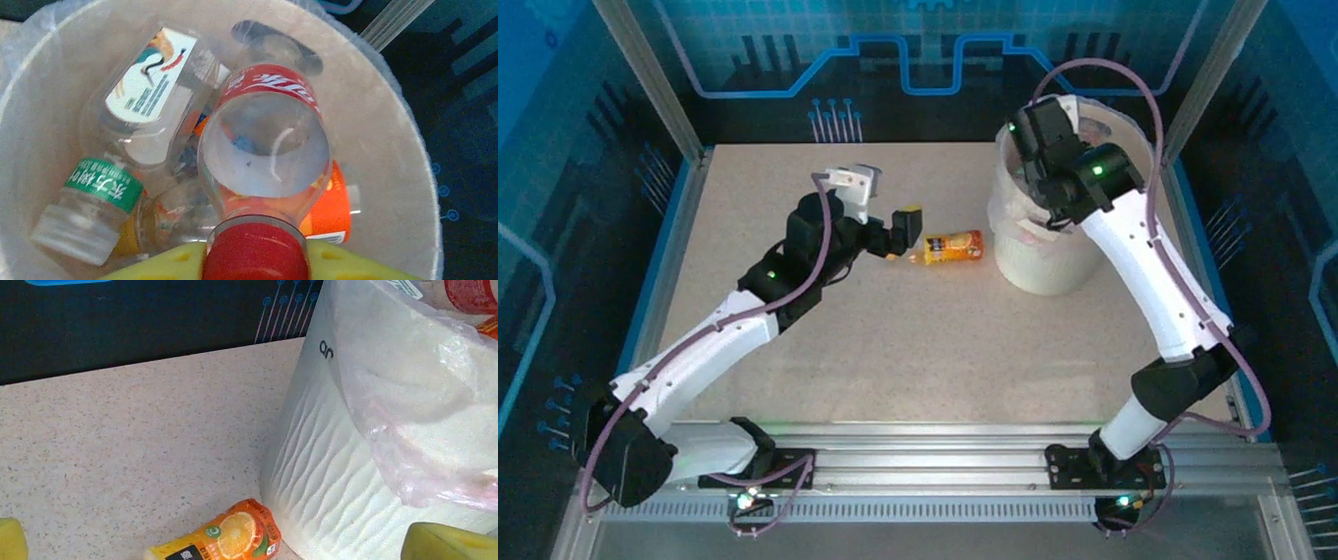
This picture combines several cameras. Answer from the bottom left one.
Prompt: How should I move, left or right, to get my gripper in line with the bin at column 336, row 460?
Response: Right

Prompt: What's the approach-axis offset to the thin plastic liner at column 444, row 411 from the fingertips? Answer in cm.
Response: 12.1 cm

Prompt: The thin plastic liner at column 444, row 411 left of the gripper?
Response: No

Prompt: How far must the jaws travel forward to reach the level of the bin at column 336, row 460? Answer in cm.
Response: 17.8 cm

